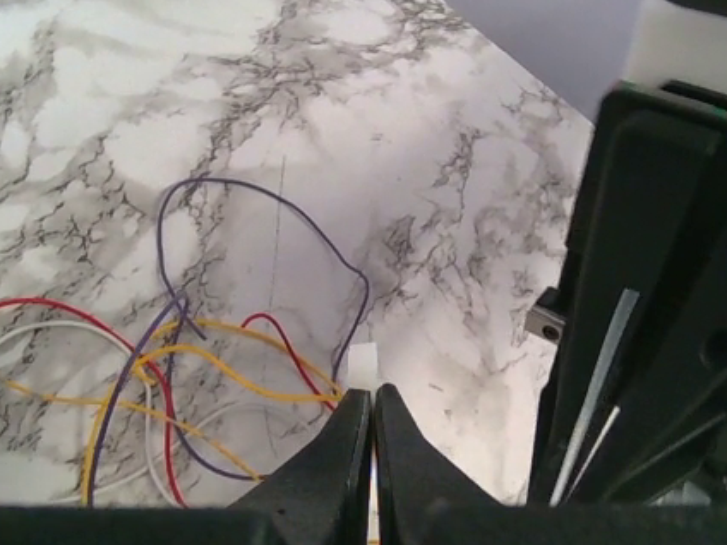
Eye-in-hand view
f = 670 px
Question: Which lies at a shorter distance from the camera: point (453, 127) or point (400, 470)?
Answer: Point (400, 470)

Question: Distance, point (462, 338) to point (444, 446)?
Answer: ~73 mm

Question: Next: point (407, 437) or point (678, 69), which is closer to the camera?
Answer: Point (407, 437)

